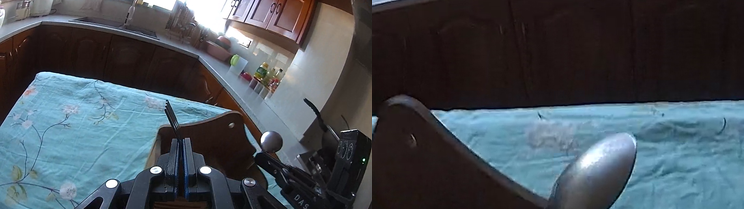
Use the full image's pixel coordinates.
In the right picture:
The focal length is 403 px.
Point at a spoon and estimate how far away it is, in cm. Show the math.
Pixel: (594, 179)
Endpoints: (572, 163), (612, 204)
Span in pixels = sqrt((612 - 572)^2 + (204 - 163)^2) = 57 px
True span: about 1.7 cm
Distance = focal length * true span / span in pixels = 403 * 1.7 / 57 = 12.0 cm
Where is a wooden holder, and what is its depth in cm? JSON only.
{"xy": [410, 199], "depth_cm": 16.2}
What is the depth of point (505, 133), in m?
0.465
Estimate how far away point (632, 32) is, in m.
1.109
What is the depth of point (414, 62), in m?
1.323
